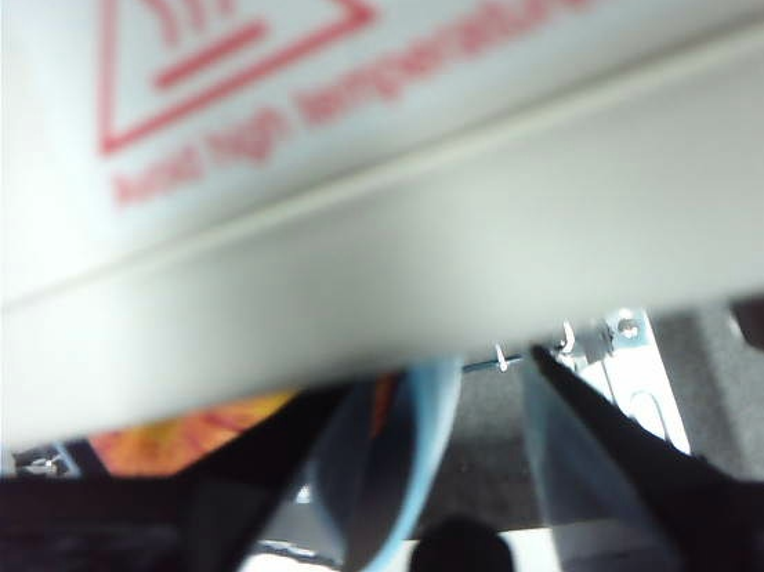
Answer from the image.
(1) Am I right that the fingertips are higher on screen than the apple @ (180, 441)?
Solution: Yes.
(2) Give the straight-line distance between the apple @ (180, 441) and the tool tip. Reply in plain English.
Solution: I estimate 5.9 cm.
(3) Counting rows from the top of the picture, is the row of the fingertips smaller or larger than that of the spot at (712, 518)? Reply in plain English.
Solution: The row number is smaller for the fingertips.
